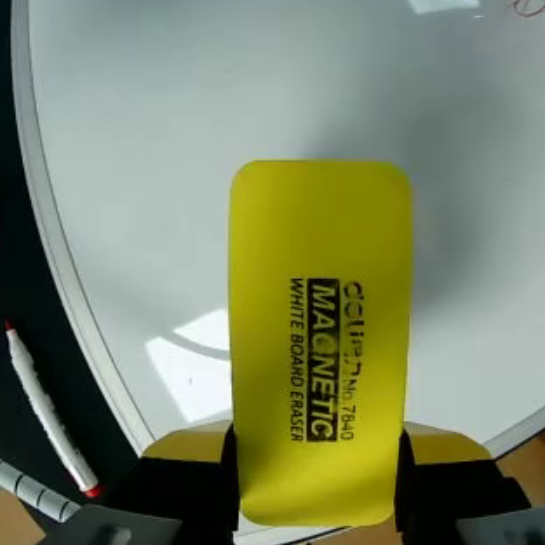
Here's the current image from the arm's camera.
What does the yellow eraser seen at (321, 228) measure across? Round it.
My estimate is 4 cm.

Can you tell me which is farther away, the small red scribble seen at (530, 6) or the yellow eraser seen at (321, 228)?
Farther: the small red scribble

